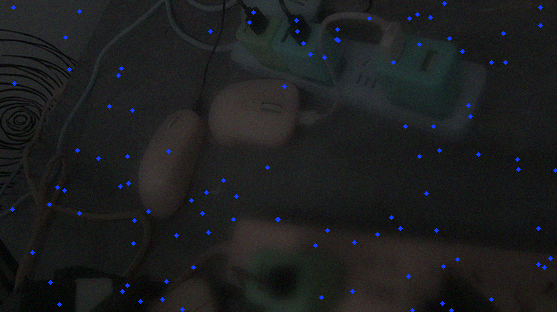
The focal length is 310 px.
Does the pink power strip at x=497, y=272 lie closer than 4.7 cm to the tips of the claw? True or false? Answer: false
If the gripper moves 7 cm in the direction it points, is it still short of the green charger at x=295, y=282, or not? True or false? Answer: false
